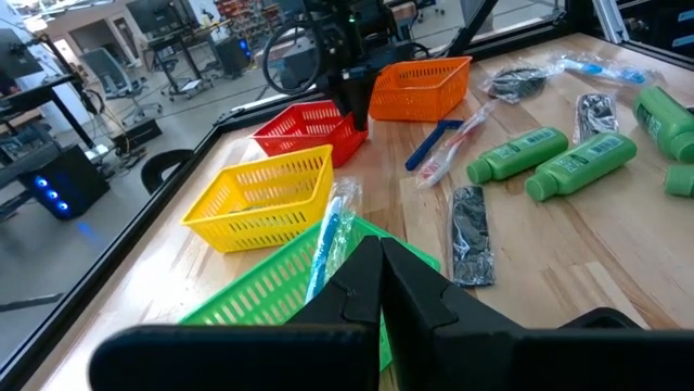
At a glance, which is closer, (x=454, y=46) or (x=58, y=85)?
(x=454, y=46)

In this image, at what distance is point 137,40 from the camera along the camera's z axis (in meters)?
3.79

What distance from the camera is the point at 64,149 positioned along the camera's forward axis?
2.75 metres

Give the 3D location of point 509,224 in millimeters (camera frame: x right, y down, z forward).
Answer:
(136, 22, 299)

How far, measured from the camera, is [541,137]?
13.64 inches

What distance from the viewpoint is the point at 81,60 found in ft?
11.19

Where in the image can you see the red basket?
(309, 129)

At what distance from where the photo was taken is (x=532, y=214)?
300 millimetres

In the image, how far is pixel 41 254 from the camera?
2.38 m

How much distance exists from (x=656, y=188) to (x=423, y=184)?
0.19 metres

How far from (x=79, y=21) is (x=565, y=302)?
15.259ft

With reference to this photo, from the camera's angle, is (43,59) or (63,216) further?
(43,59)

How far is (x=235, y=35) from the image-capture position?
13.195ft

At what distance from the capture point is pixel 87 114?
3.42m

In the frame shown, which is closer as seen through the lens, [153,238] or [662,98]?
[662,98]

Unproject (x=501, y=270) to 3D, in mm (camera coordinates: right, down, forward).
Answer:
(114, 54, 263)

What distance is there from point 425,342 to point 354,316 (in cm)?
1.5

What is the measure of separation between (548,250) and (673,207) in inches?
3.90
